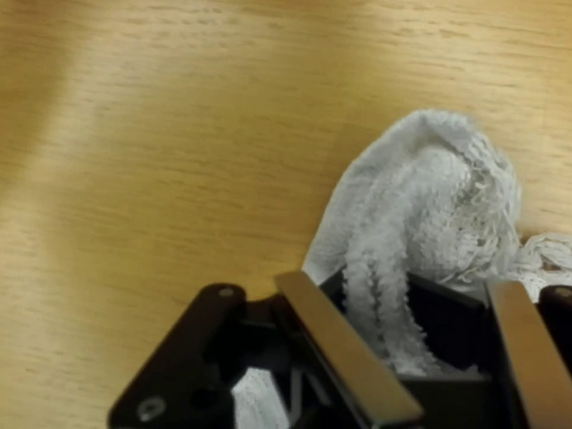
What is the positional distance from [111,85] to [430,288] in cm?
15.4

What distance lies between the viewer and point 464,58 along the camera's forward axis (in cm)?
17.0

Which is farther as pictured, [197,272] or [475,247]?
[197,272]

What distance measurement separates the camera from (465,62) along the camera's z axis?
6.70 inches

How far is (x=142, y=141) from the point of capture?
0.622 feet

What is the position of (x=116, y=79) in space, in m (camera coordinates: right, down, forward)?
(-0.073, -0.058, 0.190)

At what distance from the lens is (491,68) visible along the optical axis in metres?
0.169

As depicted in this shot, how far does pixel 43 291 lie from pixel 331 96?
154mm

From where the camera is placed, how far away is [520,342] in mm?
95

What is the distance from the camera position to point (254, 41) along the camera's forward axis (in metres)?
0.181

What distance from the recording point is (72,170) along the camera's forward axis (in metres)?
0.195

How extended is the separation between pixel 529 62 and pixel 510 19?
1.8 centimetres

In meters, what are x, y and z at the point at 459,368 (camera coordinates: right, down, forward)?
(0.042, 0.037, 0.105)

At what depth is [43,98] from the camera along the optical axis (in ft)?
0.638

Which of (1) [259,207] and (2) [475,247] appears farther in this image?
(1) [259,207]

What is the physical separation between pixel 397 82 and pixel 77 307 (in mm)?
169

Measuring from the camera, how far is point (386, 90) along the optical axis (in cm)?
17.5

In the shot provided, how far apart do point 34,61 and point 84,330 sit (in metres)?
0.121

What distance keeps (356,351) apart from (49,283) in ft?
0.528

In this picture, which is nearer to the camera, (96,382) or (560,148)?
(560,148)

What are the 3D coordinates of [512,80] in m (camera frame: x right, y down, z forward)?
(0.087, -0.051, 0.168)
